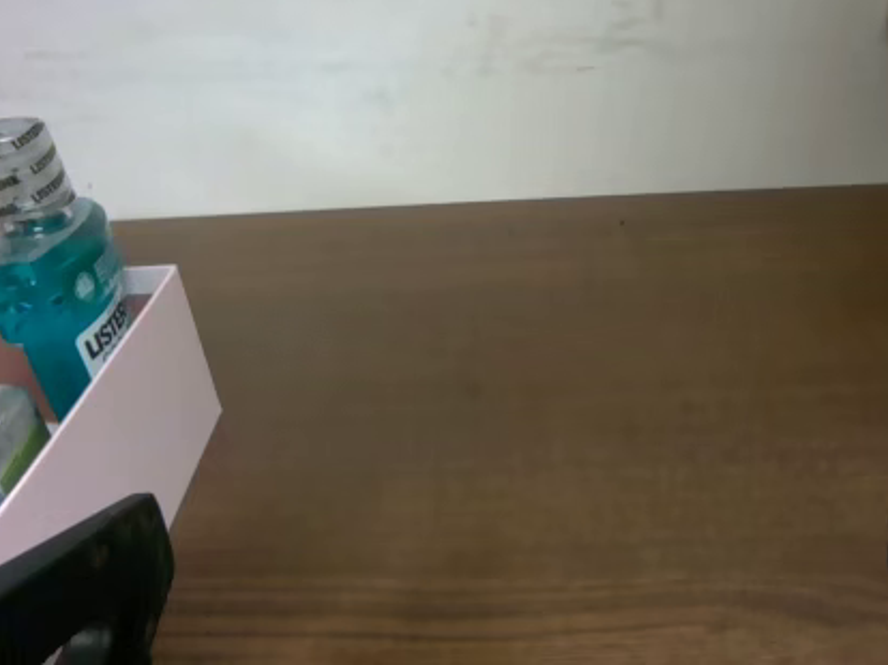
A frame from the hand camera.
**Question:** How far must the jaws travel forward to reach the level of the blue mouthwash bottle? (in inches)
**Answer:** roughly 6.8 inches

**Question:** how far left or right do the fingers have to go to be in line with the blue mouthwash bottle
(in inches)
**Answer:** 6.9 inches left

